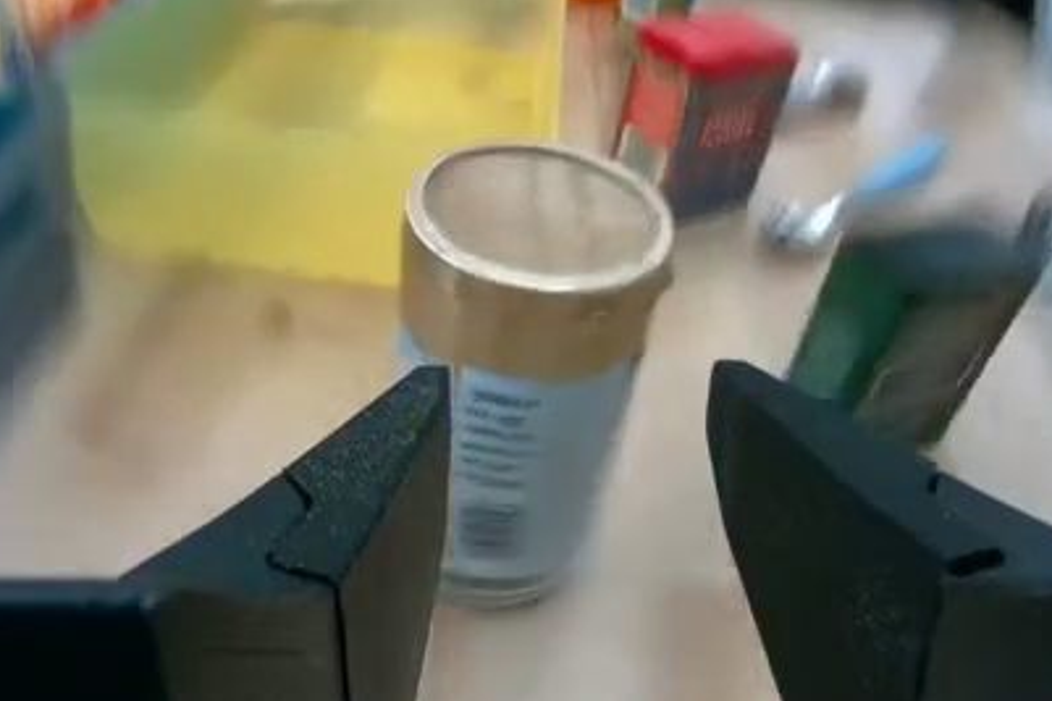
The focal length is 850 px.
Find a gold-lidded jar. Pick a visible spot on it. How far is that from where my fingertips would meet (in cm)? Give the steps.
Where the fingertips would meet: pixel (582, 399), depth ≈ 11.0 cm
Gold-lidded jar: pixel (531, 366), depth ≈ 17.3 cm
Forward = object depth − fingertip depth = 17.3 − 11.0 = 6.3 cm
Right of the fingertips ≈ -0.5 cm
Down from the fingertips ≈ 0.4 cm
Straight-line distance = √(forward² + right² + down²) = √(6.3² + (-0.5)² + 0.4²) = 6.3 cm
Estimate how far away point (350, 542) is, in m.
0.063
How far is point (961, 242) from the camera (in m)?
0.245
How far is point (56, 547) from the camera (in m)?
0.228
